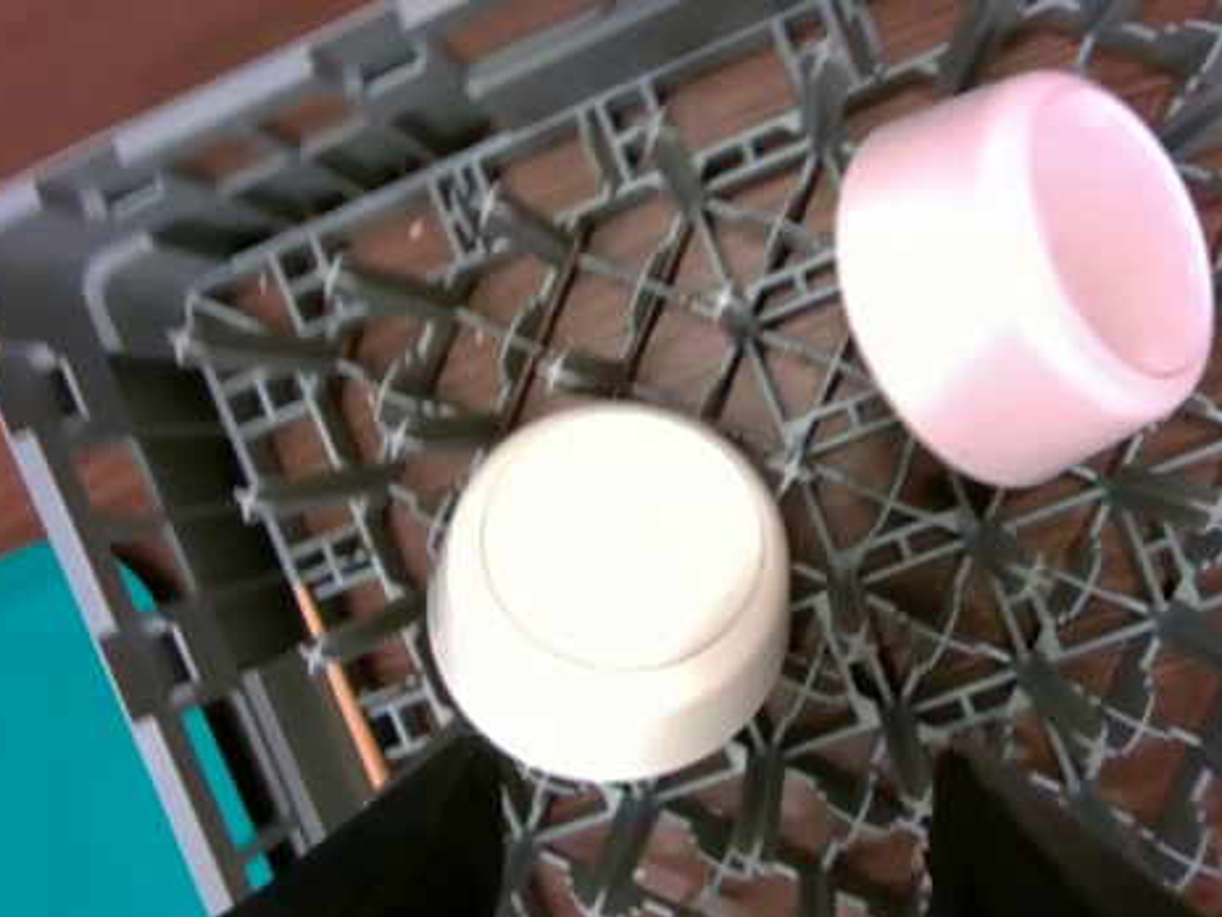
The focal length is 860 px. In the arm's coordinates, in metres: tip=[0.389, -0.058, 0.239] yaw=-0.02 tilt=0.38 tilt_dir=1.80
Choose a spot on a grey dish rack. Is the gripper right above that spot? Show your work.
Grey dish rack: pixel (485, 288)
Where the gripper would land: (768, 557)
Gap right in the picture ~ -0.116 m
Gap up in the picture ~ 0.091 m
Picture right, in the arm's axes = (cos(yaw), sin(yaw)) = (cos(-0.02), sin(-0.02)) = (1.000, -0.020)
Picture up, in the arm's axes = (-sin(yaw), cos(yaw)) = (0.020, 1.000)
Move = gap right * picture right + gap up * picture up = -0.116 * (1.000, -0.020) + 0.091 * (0.020, 1.000) = (-0.114, 0.093) m
Target = tip + move = (0.389, -0.058) + (-0.114, 0.093) = (0.275, 0.035) m
Length of the move = sqrt((-0.114)**2 + 0.093**2) = 0.147 m
Lined up (within 0.02 m)? 0.147 >= 0.02, so no
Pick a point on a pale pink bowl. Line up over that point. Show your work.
Pale pink bowl: pixel (1023, 246)
Where the gripper would land: (768, 557)
Gap right in the picture ~ 0.060 m
Gap up in the picture ~ 0.080 m
Picture right, in the arm's axes = (cos(yaw), sin(yaw)) = (cos(-0.02), sin(-0.02)) = (1.000, -0.020)
Picture up, in the arm's axes = (-sin(yaw), cos(yaw)) = (0.020, 1.000)
Move = gap right * picture right + gap up * picture up = 0.060 * (1.000, -0.020) + 0.080 * (0.020, 1.000) = (0.062, 0.079) m
Target = tip + move = (0.389, -0.058) + (0.062, 0.079) = (0.451, 0.021) m
Length of the move = sqrt(0.062**2 + 0.079**2) = 0.100 m
Lined up to begin with (within 0.02 m)? 0.100 >= 0.02, so no
